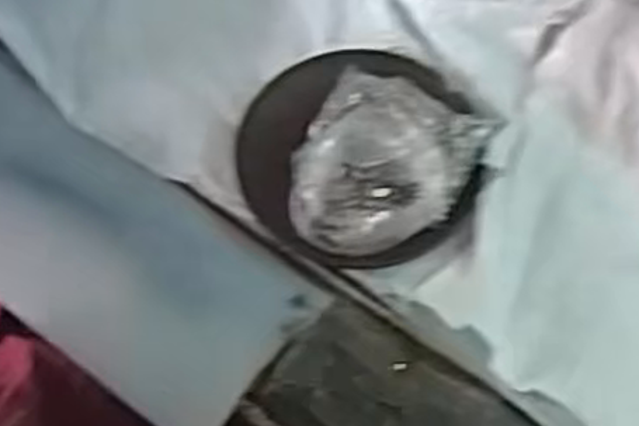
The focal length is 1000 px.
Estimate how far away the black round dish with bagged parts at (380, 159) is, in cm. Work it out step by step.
Opposite edges: (234, 142), (489, 142)
Physical size ≈ 11.8 cm
Size in pixels = 489 - 234 = 255 px
Distance from the camera = focal length * physical size / size in pixels = 1000 * 11.8 / 255 = 46.3 cm
